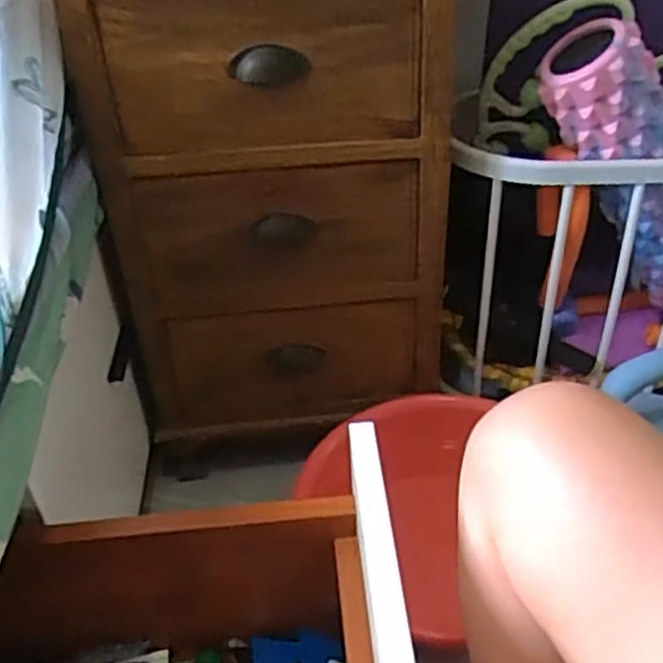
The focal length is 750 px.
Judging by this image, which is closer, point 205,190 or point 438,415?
point 205,190

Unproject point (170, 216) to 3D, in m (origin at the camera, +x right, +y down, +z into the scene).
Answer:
(-0.174, -0.124, 0.832)

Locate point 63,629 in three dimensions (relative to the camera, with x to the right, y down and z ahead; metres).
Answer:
(-0.223, 0.249, 0.638)

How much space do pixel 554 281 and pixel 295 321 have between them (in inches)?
13.07

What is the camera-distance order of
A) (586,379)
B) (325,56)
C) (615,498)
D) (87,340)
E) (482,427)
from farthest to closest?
(586,379) > (87,340) > (325,56) > (482,427) > (615,498)

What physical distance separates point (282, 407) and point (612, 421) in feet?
1.891

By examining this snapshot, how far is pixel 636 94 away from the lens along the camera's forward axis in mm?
791

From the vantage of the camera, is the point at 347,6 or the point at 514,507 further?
the point at 347,6

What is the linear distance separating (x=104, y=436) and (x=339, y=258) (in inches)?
15.25

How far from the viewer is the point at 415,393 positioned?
1.013 meters

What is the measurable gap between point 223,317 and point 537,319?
42.0 centimetres

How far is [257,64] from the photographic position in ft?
2.428

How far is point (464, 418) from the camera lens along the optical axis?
0.988 meters

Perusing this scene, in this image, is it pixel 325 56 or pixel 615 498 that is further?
pixel 325 56

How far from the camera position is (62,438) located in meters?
0.966

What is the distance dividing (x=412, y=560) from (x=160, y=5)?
634mm

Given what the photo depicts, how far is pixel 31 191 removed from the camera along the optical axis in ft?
2.108

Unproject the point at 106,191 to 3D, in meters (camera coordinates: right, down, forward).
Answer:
(-0.237, -0.147, 0.816)

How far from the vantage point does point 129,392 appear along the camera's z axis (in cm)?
96.3

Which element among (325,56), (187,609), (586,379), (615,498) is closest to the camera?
(615,498)

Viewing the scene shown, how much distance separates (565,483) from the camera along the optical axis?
450mm

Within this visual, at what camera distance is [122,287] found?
88.5cm

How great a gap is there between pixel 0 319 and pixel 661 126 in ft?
2.290
